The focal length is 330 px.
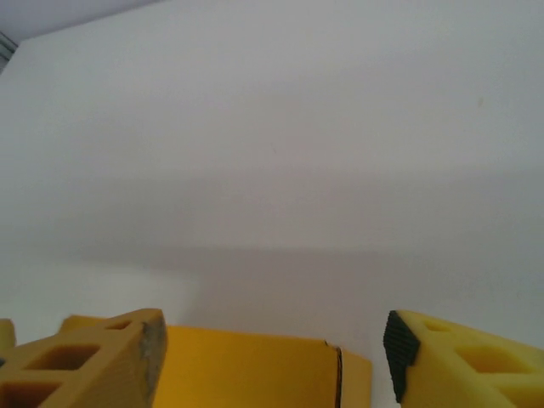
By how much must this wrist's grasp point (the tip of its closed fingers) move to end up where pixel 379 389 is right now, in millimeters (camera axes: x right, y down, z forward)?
(64, 80, 110)

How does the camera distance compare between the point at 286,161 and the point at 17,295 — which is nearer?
the point at 286,161

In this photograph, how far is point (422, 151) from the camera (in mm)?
262

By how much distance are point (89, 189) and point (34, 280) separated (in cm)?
11.0

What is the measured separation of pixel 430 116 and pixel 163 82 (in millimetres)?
320

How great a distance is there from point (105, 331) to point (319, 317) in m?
0.180

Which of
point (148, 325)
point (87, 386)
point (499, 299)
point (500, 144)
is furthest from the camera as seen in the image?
point (500, 144)

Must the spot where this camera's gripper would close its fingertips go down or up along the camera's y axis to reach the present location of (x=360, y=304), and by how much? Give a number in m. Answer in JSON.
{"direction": "down", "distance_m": 0.034}

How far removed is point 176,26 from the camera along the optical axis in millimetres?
474

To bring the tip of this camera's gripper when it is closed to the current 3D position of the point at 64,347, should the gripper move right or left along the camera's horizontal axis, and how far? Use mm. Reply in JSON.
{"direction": "left", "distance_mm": 47}

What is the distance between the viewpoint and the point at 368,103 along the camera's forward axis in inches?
11.82

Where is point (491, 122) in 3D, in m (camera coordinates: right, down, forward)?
(0.168, -0.062, 0.253)

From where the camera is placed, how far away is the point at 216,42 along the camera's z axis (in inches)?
16.65

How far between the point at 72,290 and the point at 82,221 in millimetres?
77

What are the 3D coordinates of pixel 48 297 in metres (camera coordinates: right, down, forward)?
(-0.226, 0.095, 0.330)

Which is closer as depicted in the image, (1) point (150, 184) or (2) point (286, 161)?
(2) point (286, 161)

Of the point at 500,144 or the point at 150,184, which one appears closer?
the point at 500,144

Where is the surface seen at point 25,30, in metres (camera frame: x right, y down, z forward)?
(-0.480, -0.336, 0.637)

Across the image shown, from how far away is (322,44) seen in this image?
13.94 inches

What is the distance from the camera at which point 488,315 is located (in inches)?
7.91

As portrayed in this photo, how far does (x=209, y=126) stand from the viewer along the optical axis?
358 millimetres

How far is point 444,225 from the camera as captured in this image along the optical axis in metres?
0.233

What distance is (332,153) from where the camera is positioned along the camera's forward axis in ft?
0.952

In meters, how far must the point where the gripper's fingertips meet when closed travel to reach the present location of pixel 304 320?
0.152

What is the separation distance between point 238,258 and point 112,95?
12.74 inches

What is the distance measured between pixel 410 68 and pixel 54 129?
46.5cm

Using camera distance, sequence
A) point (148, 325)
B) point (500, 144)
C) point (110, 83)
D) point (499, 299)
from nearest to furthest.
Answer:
1. point (148, 325)
2. point (499, 299)
3. point (500, 144)
4. point (110, 83)
